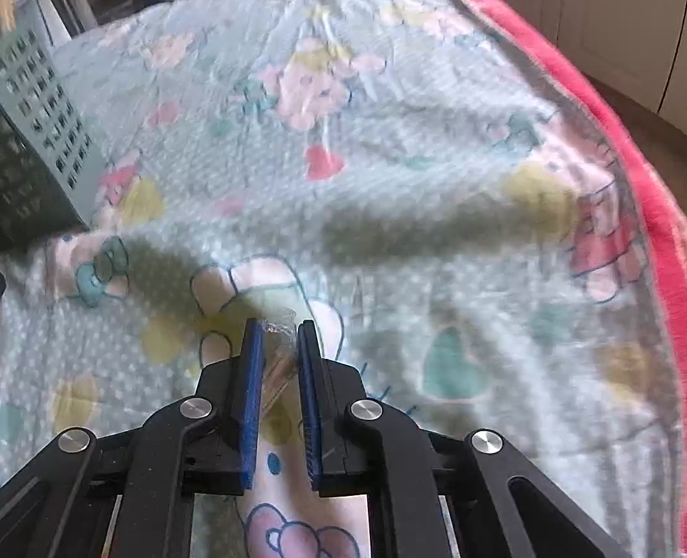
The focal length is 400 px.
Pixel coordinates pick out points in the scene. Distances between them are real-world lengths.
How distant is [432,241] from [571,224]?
0.068 meters

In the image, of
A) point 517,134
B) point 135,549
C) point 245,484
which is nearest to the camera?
point 135,549

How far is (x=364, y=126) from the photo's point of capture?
0.212m

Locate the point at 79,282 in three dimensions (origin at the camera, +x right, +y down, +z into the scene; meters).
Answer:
(-0.135, 0.005, 0.171)

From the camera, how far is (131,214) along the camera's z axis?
0.635 ft

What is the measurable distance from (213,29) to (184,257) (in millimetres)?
299

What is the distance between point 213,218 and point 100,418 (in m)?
0.106

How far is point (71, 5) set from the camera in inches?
19.36

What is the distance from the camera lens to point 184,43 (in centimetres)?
31.9

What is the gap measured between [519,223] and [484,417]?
0.276 feet

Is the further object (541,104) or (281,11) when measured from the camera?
(281,11)

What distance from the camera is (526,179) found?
170 mm

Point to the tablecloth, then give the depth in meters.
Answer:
(411, 134), 0.205 meters

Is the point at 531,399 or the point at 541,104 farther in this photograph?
the point at 541,104

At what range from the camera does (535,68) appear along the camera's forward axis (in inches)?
9.15

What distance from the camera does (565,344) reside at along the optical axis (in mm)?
137

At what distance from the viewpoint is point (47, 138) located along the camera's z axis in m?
0.158

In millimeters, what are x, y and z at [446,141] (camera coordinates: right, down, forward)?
(58, -72, 199)
